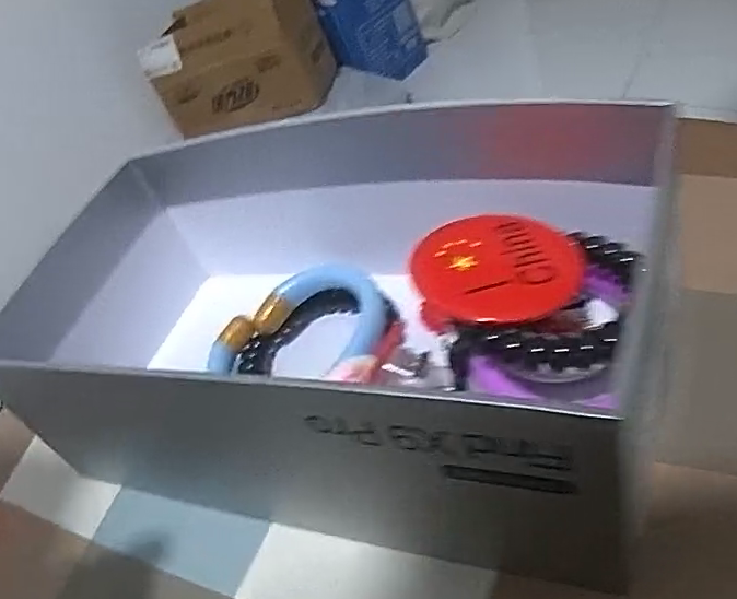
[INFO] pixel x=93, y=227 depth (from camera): 9 inches.
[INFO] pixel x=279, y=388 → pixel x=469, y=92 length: 48 inches.
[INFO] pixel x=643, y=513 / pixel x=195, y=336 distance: 7 inches.
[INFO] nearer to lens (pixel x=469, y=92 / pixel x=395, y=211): Pixel x=395, y=211.
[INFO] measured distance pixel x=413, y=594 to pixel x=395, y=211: 4 inches.
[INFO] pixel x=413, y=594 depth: 6 inches.
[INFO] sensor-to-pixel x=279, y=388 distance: 4 inches.
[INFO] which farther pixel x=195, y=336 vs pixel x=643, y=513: Pixel x=195, y=336.
